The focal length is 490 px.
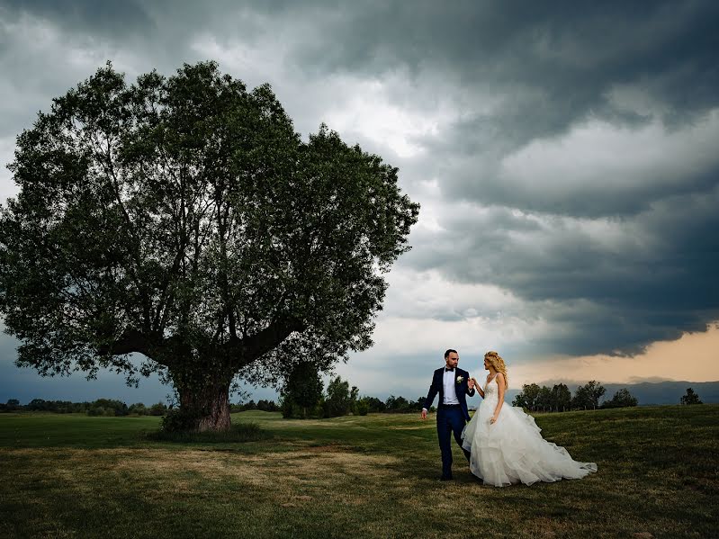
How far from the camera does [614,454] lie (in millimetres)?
19040

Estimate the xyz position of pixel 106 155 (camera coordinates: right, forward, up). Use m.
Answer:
(-16.08, 30.52, 7.26)

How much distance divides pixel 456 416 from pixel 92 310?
72.8 ft

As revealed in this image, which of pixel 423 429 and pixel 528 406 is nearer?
pixel 423 429

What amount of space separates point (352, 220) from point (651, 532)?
71.1 ft

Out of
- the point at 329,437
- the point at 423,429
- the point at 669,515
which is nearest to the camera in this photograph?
the point at 669,515

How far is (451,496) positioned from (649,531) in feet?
15.0

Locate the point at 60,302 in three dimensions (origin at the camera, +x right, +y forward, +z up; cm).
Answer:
(-1736, 2781, -193)

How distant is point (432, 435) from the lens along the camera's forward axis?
37939 mm

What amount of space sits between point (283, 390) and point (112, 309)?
12.0 meters

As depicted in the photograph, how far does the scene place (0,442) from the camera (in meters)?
25.9

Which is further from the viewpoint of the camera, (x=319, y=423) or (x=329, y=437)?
(x=319, y=423)

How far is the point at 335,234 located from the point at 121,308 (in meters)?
13.3

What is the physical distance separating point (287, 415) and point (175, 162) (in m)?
48.8

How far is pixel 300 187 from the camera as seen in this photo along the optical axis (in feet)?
91.2

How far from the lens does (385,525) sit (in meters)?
10.1

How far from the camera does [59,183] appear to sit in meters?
29.1

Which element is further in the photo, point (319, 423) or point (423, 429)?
point (319, 423)

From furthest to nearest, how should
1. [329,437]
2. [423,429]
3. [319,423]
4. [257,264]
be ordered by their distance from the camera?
[319,423] → [423,429] → [329,437] → [257,264]

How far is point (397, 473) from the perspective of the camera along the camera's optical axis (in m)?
17.0

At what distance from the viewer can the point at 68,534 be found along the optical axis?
934 centimetres

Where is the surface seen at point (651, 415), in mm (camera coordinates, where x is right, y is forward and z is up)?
(15461, 26250, -7740)

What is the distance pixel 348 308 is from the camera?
30.1 metres
